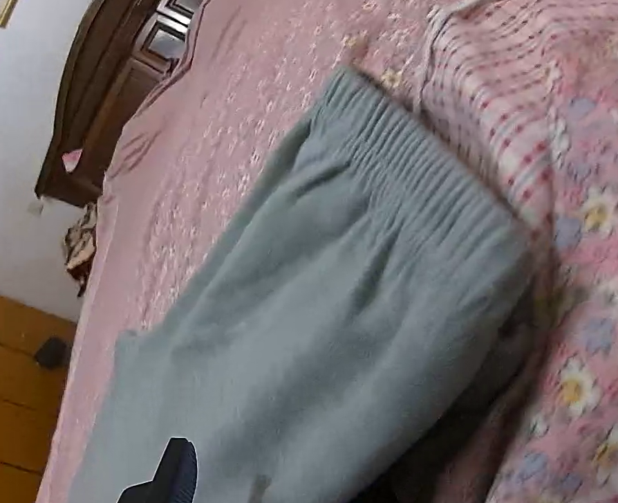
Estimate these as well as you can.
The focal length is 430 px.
Q1. depth from camera for the spot at <531, 380>
[cm]
A1. 7.5 cm.

Q2. Is it the case that the spot at <499, 19> lies farther from the camera than the spot at <446, 360>? Write 1 for yes and 0 for no.
A2. 1

Q3. Depth reading at the spot at <384, 156> in cm?
A3. 11.0 cm.

